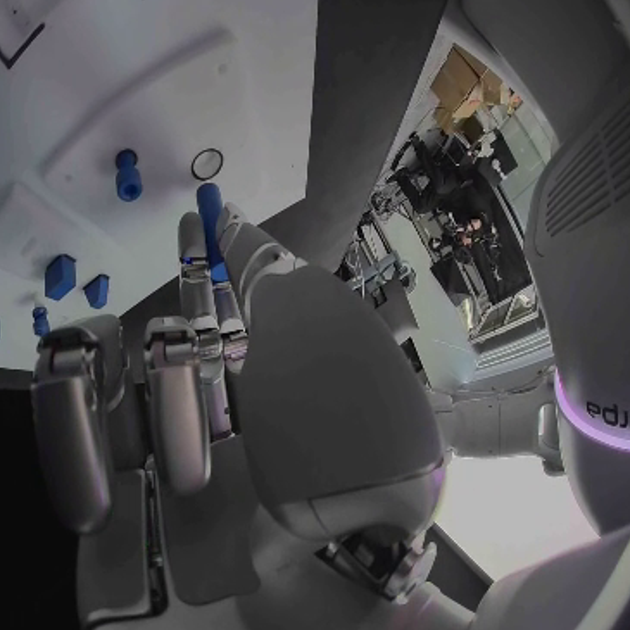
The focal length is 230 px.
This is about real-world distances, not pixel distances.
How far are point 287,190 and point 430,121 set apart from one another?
208.0cm

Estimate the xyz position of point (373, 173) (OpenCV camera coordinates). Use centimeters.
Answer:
(8.4, -15.0, 28.9)

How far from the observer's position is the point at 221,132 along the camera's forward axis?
0.374ft

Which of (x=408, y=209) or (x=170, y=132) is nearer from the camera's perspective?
(x=170, y=132)

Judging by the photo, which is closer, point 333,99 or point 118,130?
point 118,130

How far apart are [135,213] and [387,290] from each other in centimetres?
149.6

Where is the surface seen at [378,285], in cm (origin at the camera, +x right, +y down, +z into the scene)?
(42.3, -15.0, 151.9)

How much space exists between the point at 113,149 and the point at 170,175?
0.131 ft

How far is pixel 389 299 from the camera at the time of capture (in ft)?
4.88

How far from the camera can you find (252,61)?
0.292 ft

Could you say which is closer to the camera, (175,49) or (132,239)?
(175,49)

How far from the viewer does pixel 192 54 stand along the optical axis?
68 mm

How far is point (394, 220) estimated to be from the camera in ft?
9.55

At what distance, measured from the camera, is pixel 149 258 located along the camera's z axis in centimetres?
16.5

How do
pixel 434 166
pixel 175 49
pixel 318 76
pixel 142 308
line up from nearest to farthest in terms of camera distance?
1. pixel 175 49
2. pixel 318 76
3. pixel 142 308
4. pixel 434 166

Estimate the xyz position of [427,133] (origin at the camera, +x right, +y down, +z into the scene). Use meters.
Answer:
(1.035, -1.228, 1.700)

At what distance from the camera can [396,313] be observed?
147.7 centimetres

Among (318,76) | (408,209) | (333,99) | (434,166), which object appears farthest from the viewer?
(408,209)

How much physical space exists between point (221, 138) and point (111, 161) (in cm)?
6.7

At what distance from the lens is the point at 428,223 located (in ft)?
8.05

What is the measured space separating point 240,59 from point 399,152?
85.58 inches

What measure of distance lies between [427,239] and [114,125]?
2896mm

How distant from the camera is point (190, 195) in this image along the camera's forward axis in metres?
0.14
